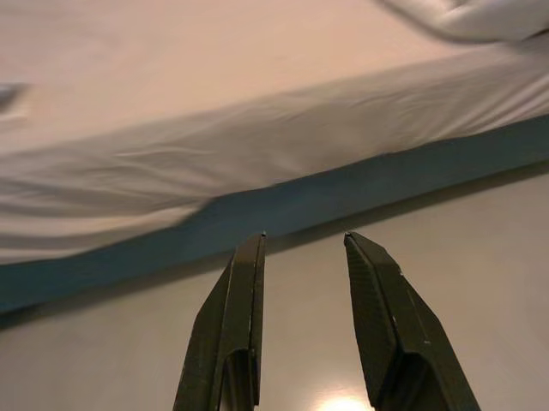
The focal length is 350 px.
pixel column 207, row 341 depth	70 mm
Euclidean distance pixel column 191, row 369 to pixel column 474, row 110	847 mm
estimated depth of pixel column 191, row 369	65 mm
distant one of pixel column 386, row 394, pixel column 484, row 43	pixel column 484, row 43
